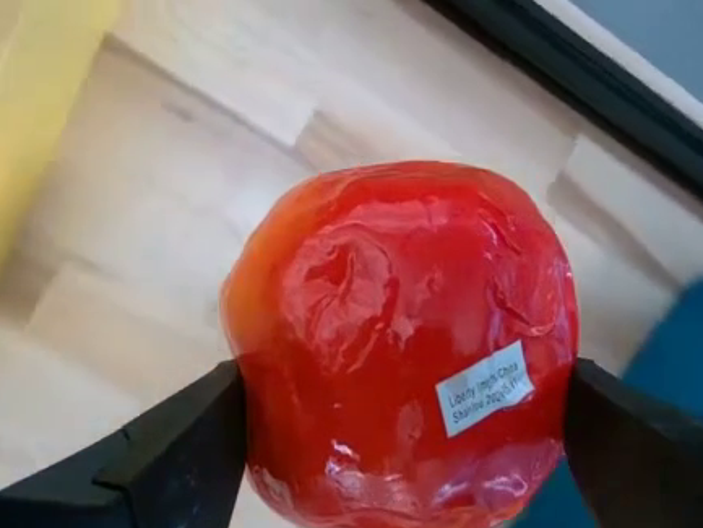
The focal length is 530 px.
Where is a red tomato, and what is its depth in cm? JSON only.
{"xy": [400, 309], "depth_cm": 8.7}
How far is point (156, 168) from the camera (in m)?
0.23
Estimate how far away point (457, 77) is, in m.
0.25
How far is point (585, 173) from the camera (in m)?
0.26
